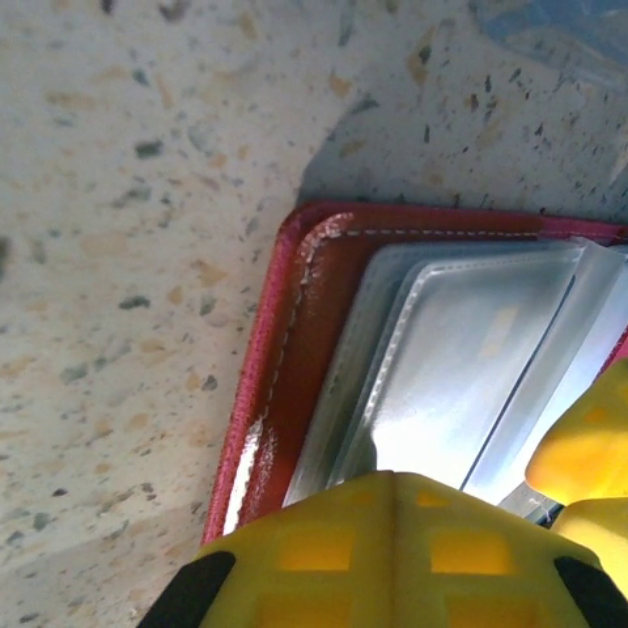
Find the gripper-frame vertical offset from the pointing axis to the red card holder at pixel (326, 242). In cm, please. A rough figure will do. 5 up
